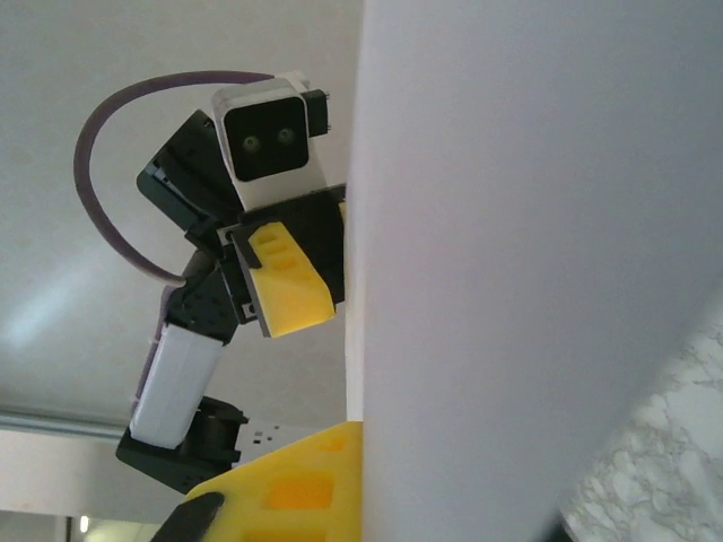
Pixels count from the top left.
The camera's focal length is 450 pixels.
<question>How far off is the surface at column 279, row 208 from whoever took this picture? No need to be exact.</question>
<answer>Around 25 cm.</answer>
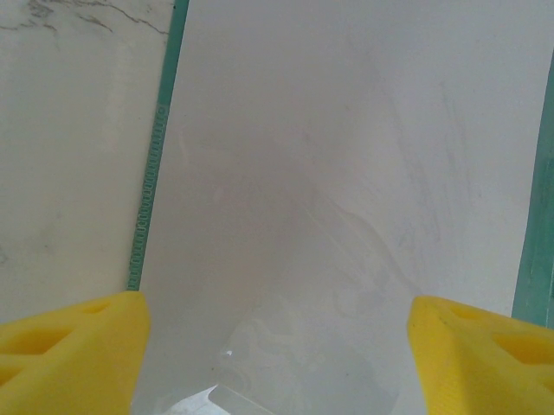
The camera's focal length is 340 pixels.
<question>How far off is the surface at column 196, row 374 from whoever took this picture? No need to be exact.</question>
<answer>Around 12 cm.</answer>
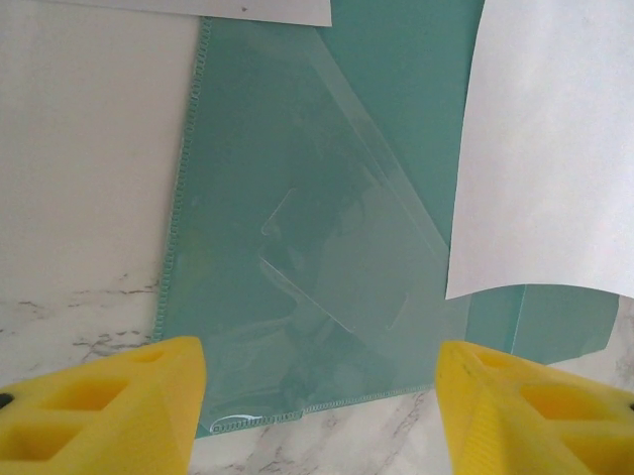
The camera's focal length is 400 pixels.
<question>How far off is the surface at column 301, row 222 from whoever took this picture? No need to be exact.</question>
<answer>Around 16 cm.</answer>
